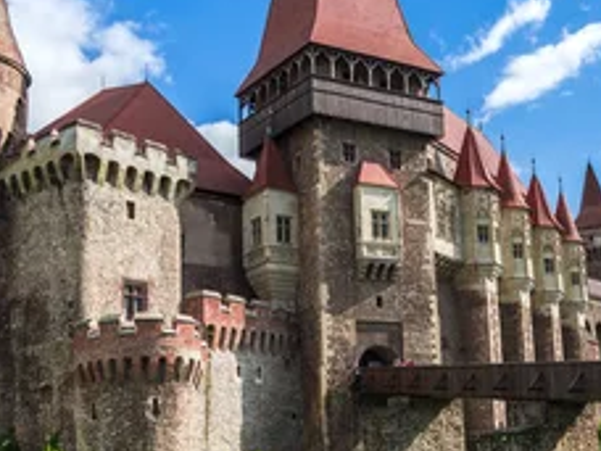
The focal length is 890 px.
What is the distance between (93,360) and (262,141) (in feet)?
34.1

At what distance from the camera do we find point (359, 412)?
2633 cm

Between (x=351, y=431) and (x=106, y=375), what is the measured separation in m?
7.26

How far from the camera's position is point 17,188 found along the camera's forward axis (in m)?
27.2

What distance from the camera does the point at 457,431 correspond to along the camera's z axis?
87.8 feet

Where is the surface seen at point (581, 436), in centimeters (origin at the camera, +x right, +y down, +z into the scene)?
(687, 518, 2081)

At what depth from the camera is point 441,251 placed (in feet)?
105

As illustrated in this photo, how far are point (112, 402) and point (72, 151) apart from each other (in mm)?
6984

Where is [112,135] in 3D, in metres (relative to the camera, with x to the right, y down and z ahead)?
(-5.15, -2.45, 26.41)

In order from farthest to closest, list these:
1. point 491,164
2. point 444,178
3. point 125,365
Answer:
point 491,164 → point 444,178 → point 125,365

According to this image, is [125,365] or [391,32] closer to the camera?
[125,365]

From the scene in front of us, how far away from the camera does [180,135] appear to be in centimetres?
3081

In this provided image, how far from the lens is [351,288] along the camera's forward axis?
2766cm

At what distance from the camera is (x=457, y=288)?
109ft

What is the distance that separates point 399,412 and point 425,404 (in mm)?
873

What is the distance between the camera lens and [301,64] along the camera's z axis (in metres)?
29.1

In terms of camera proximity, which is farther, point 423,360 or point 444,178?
point 444,178

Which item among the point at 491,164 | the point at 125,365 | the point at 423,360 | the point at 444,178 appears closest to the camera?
the point at 125,365

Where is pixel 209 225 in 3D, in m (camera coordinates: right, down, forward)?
(-2.79, 0.05, 29.24)

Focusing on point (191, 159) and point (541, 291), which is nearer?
point (191, 159)

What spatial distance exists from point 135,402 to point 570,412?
426 inches

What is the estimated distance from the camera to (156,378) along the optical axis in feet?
75.3

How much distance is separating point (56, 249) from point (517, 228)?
18539 millimetres
